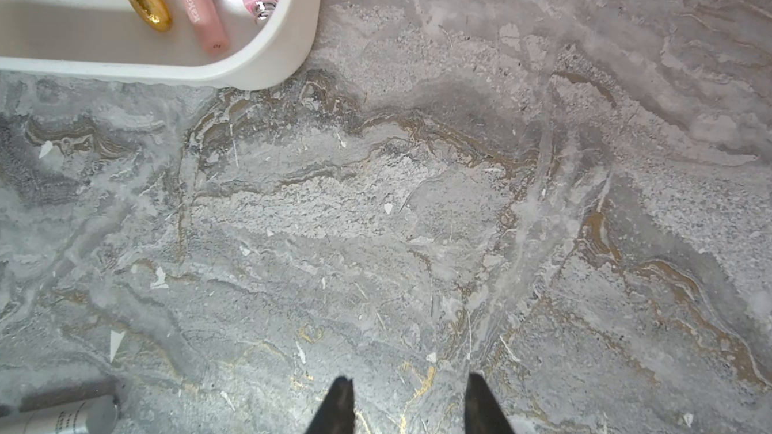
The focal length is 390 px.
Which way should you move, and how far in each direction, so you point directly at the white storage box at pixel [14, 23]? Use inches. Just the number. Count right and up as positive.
[-11.2, +2.3]
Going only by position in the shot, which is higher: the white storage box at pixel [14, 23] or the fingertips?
the white storage box at pixel [14, 23]
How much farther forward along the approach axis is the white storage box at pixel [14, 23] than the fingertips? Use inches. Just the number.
8.9
